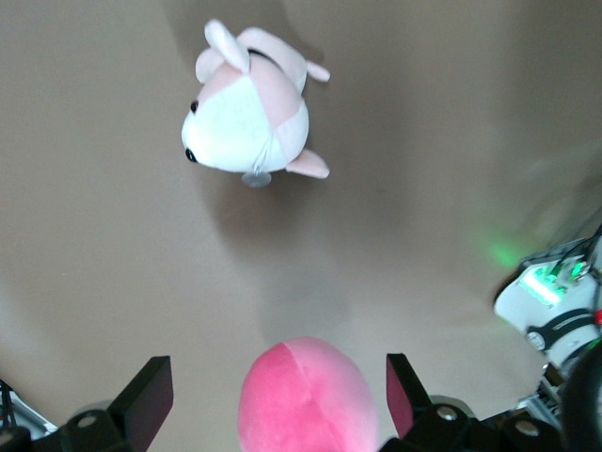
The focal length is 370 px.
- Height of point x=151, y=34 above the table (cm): 0.0
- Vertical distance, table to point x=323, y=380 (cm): 26.2
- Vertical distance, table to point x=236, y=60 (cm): 13.9
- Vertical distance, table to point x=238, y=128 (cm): 16.0
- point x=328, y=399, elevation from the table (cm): 28.1
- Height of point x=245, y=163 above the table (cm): 16.5
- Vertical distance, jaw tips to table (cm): 34.9
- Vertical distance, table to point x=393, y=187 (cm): 0.0
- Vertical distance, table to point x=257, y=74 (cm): 14.0
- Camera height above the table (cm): 44.9
